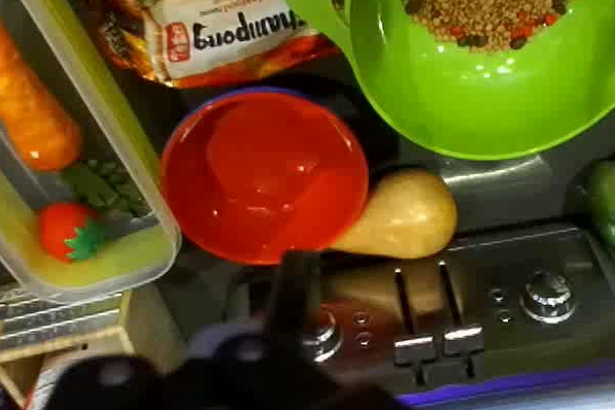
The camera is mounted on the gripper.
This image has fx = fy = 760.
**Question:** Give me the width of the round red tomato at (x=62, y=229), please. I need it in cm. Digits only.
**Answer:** 3.9

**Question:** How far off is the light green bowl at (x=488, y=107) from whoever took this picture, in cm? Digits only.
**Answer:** 51.1

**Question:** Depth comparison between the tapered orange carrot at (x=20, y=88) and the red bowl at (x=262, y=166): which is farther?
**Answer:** red bowl

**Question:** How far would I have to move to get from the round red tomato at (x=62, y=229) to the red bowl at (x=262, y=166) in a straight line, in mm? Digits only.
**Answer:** 143

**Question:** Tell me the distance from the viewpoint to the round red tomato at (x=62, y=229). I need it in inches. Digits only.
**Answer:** 20.6

